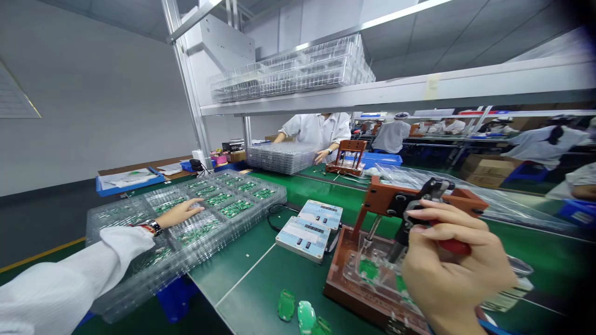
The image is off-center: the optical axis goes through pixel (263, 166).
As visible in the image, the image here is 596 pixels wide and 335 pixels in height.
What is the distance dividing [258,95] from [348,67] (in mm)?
252

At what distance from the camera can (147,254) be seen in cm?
32.6

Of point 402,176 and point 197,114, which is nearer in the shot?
point 197,114

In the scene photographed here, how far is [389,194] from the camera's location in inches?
9.49

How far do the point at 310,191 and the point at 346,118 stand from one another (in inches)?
34.77

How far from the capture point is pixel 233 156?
1.18m

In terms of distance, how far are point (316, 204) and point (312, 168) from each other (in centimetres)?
54.9

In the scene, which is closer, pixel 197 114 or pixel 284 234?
pixel 284 234

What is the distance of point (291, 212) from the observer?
1.748 ft

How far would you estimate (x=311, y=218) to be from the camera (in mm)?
456

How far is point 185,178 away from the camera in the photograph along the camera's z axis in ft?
3.01

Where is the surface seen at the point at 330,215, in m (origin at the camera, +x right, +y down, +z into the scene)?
(0.212, 0.209, 0.463)

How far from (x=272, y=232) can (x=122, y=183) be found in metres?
0.89

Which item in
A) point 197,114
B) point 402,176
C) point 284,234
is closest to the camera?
point 284,234

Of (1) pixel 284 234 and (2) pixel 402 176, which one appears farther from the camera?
(2) pixel 402 176

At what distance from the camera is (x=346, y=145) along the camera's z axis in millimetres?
876

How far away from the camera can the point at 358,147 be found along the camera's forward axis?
857mm

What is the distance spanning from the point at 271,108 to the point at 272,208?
0.46 meters

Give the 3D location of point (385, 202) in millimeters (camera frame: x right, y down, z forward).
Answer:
(208, 84, 248)

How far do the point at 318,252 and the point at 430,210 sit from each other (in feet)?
0.94

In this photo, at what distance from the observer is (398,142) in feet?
10.68

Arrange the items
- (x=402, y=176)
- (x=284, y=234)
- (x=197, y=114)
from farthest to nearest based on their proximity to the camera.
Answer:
1. (x=402, y=176)
2. (x=197, y=114)
3. (x=284, y=234)

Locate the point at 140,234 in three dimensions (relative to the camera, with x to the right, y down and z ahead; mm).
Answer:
(-245, 180, 286)
